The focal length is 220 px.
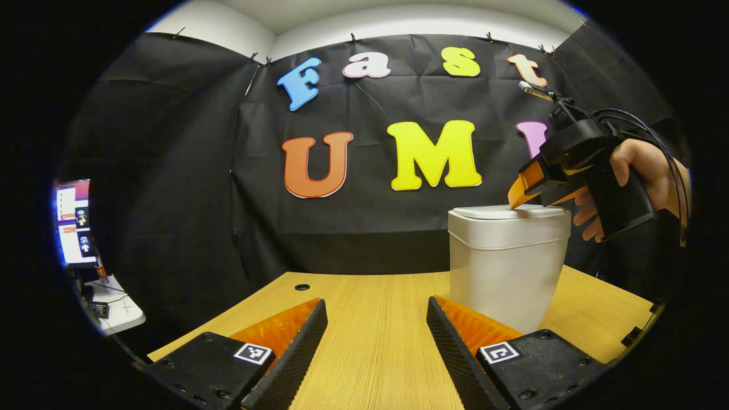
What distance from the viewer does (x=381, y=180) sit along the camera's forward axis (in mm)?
746

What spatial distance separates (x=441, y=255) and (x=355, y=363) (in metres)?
0.533

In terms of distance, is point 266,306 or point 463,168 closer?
point 266,306

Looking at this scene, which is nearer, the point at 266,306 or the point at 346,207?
the point at 266,306

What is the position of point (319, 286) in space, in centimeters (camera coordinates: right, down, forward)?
(-15.3, 30.2, 64.5)

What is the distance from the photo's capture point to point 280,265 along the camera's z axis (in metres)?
0.789

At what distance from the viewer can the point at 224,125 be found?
0.694 metres

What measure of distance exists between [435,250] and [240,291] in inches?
31.28

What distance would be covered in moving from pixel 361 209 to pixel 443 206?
0.290m

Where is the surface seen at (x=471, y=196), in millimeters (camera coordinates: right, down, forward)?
(384, -36, 699)

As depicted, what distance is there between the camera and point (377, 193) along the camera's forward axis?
746 millimetres

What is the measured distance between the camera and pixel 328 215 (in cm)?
76.1

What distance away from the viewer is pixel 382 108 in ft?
2.457

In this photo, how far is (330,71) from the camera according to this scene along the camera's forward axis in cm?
77.9

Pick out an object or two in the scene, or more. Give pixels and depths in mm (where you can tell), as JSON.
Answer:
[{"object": "small white side table", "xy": [122, 312]}, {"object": "white desktop bin", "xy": [507, 265], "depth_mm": 237}, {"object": "wooden table", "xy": [370, 342], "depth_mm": 339}]

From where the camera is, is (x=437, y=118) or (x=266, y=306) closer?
(x=266, y=306)

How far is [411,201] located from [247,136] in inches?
28.59

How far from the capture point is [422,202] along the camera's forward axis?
0.723 meters
